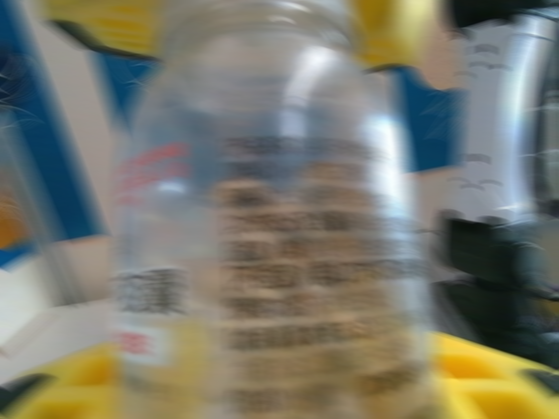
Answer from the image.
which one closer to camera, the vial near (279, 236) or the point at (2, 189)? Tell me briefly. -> Should be the vial near (279, 236).
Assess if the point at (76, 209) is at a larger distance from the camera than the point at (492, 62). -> Yep.
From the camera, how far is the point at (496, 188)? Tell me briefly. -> The camera is 33.6 centimeters from the point at (496, 188).
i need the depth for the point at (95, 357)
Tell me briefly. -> 7.1 centimeters.
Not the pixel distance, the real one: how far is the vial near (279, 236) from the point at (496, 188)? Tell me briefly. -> ~35.9 centimeters
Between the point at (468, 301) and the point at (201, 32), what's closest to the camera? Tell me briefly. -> The point at (201, 32) is nearer.
